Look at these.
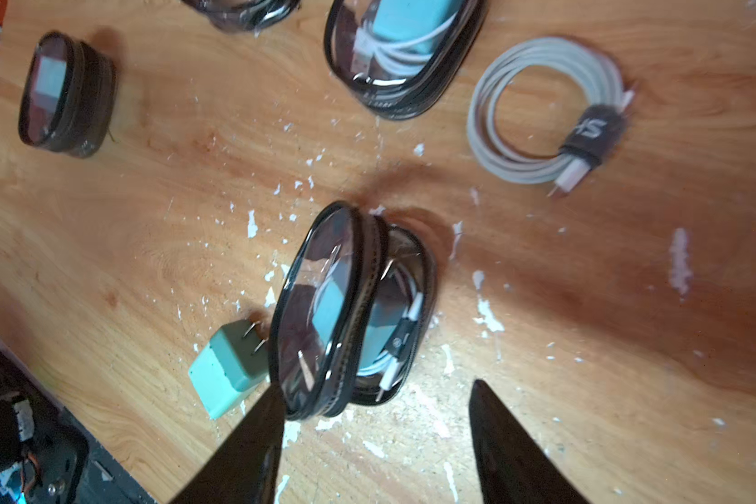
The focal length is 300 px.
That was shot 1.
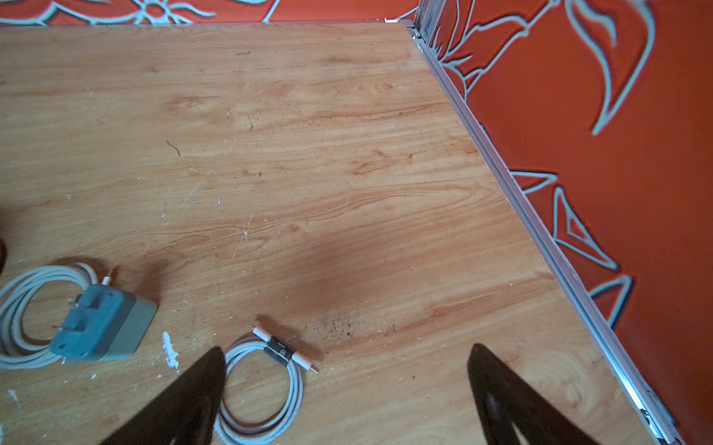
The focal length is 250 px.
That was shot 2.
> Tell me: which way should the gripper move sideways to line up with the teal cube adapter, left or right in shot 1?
Left
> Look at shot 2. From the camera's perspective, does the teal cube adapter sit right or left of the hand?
Left
